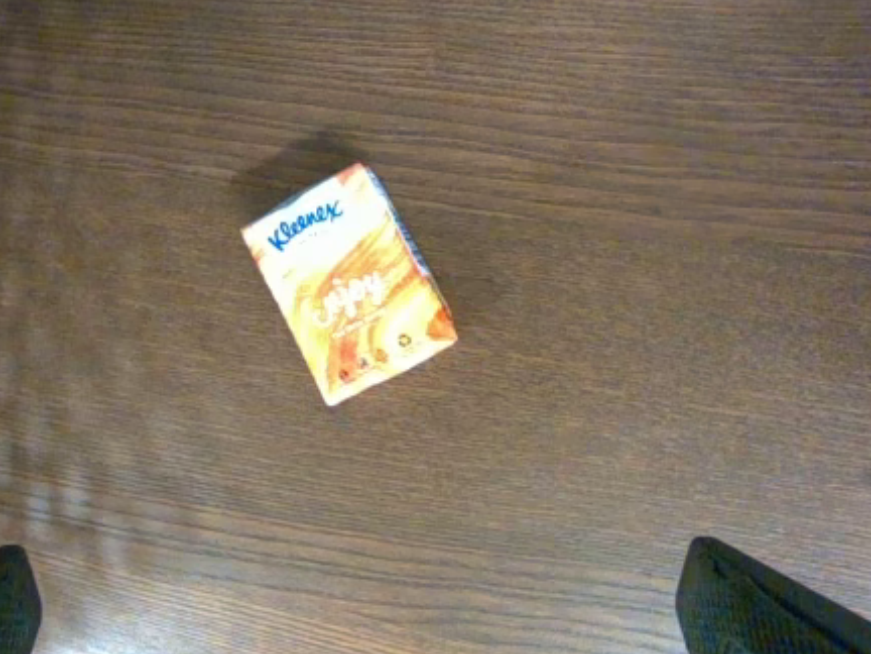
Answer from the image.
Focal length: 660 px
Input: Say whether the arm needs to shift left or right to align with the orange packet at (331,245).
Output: Left
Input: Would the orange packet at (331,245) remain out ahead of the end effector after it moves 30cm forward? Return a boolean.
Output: False
